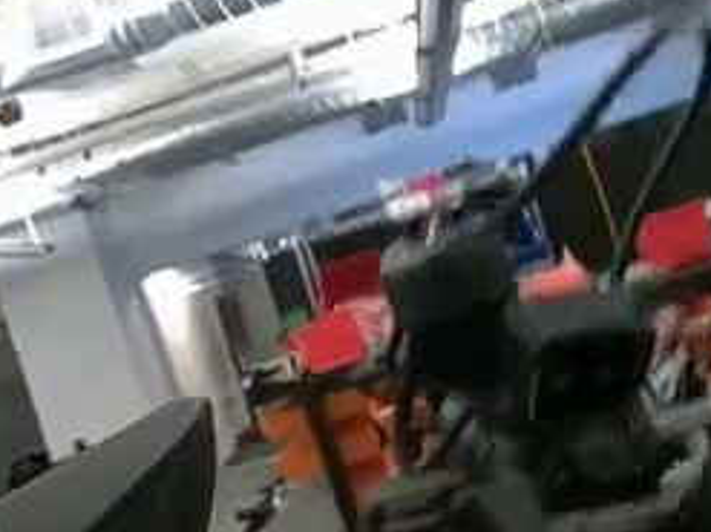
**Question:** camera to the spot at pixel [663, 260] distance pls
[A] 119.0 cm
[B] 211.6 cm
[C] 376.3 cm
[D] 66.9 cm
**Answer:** B

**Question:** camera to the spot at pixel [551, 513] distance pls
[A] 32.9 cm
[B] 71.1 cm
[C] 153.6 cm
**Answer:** A

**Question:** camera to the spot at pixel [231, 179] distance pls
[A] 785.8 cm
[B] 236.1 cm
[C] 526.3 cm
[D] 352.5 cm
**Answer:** C

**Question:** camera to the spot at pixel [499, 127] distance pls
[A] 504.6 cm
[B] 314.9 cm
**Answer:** A

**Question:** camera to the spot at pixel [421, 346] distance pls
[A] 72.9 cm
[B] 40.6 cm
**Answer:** B

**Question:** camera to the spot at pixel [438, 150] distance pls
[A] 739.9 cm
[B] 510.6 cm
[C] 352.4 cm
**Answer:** B

